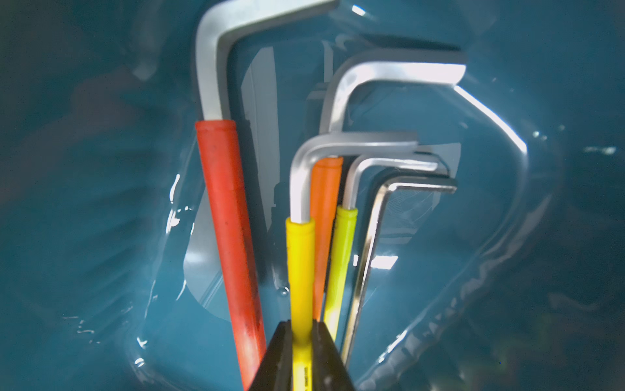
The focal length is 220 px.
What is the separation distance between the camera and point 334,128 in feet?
0.24

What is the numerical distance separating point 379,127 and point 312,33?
0.120ft

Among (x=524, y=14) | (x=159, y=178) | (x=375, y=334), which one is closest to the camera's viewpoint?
(x=524, y=14)

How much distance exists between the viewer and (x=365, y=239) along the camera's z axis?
96 millimetres

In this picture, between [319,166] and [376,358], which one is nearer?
[319,166]

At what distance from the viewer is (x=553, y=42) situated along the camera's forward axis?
0.200 ft

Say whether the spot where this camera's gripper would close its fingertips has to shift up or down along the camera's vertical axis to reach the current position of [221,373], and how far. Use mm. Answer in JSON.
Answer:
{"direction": "down", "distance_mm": 52}

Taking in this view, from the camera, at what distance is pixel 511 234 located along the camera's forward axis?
0.278 feet

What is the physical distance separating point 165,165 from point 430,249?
0.12 metres

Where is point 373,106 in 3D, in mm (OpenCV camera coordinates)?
(24, -31, 77)

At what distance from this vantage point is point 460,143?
0.08m

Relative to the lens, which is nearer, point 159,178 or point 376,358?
point 159,178

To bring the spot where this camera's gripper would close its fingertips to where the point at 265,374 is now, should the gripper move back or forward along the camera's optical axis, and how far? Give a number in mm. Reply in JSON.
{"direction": "back", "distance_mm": 33}

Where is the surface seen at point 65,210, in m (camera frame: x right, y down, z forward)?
(-0.075, 0.003, 0.068)

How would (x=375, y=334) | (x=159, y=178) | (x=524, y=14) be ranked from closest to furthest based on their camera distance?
1. (x=524, y=14)
2. (x=159, y=178)
3. (x=375, y=334)

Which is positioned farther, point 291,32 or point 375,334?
point 375,334

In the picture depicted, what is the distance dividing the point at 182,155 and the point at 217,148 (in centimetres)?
2.4

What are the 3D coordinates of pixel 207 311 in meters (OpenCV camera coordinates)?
(-0.055, 0.058, 0.122)

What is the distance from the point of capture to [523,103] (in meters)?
0.07

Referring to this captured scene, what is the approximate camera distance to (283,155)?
8.7 cm

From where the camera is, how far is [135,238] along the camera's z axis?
100 millimetres

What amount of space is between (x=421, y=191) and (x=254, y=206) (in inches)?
2.73

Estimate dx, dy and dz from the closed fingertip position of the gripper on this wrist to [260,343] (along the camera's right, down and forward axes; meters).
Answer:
(-0.022, 0.013, 0.008)

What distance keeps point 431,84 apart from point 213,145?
73 millimetres

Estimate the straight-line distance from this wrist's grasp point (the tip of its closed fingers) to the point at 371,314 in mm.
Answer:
36

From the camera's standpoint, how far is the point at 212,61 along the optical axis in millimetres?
69

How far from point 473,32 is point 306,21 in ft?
0.16
